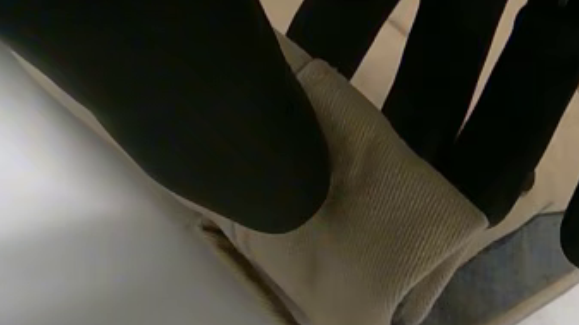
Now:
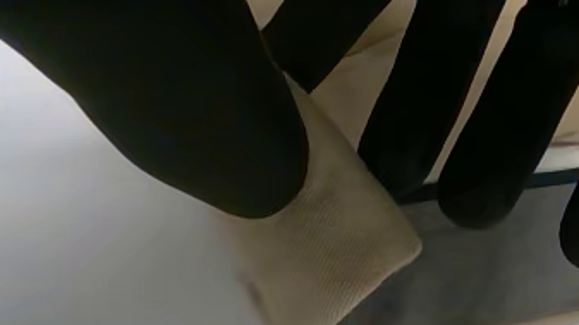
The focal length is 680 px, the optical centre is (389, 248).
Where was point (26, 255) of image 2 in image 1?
out of view
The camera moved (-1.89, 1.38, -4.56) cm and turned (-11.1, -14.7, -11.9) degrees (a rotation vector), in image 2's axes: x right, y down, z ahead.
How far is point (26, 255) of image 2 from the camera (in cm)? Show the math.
Same point in image 1: out of view, so can't triangulate
Estimated depth ~ 16.4 cm
